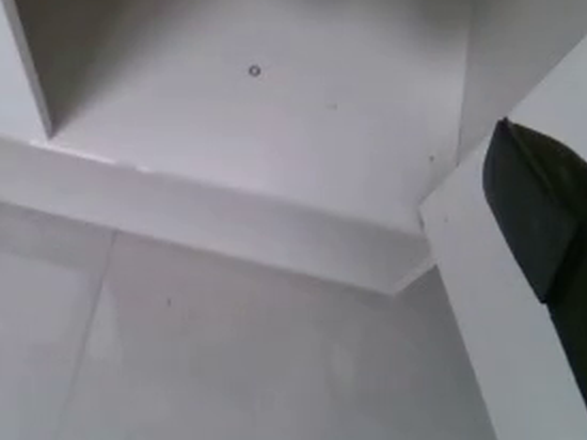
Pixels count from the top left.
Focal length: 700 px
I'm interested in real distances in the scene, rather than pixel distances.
Tell me how far it is between the spot at pixel (242,120) and the spot at pixel (45,385).
Answer: 10 inches.
For this image, determine the depth of the spot at pixel (11,423).
Answer: 20 inches.
How far is it from the spot at pixel (152,131) over to the spot at pixel (45,176)?
Answer: 6 inches.
Estimate how far from the lens the spot at pixel (45,385) is.
Answer: 20 inches.
between the spot at pixel (528,201) and the spot at pixel (152,131) which is further from camera
Answer: The spot at pixel (152,131).
Please tell me the depth of the spot at pixel (310,413) as seen from the camera.
Answer: 22 inches.
How far into the scene is the spot at pixel (45,176), counting from the camera?
Answer: 21 inches.
how far is the spot at pixel (528,201) from the spot at pixel (310,413) in real life
Answer: 18 inches.
